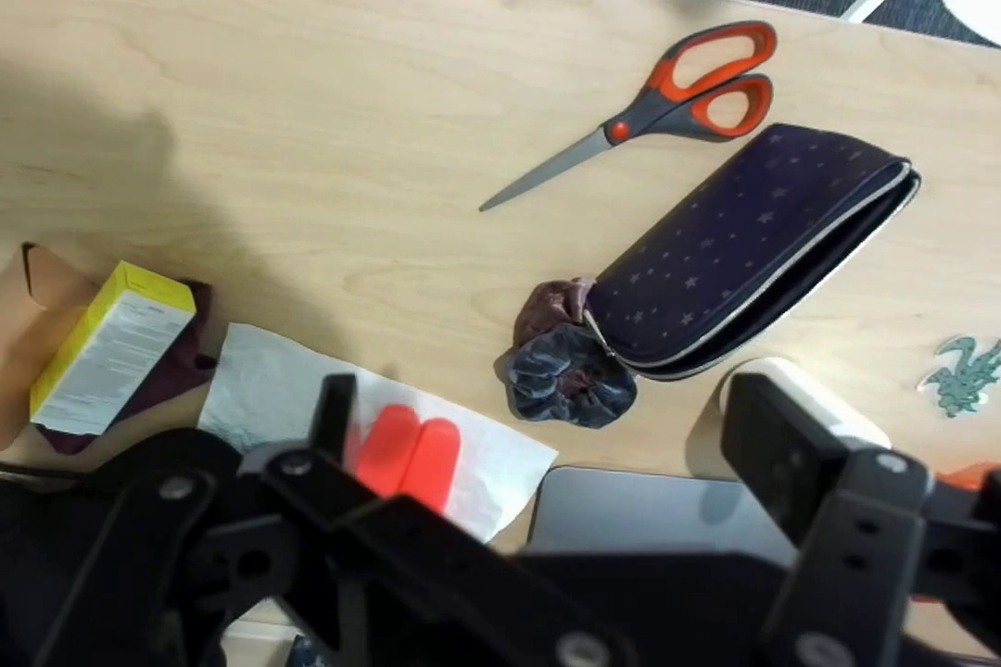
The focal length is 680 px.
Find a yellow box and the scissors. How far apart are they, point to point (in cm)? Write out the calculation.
Yellow box: at (140, 313), depth ≈ 44.9 cm
Scissors: at (667, 109), depth ≈ 44.6 cm
Difference across the image ≈ 37.2 cm
Depth difference = 44.9 − 44.6 = 0.3 cm
Distance = √(difference across the image² + depth difference²) = √(37.2² + 0.3²) = 37.2 cm
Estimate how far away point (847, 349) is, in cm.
52.1
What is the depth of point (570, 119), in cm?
45.8
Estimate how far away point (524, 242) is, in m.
0.489
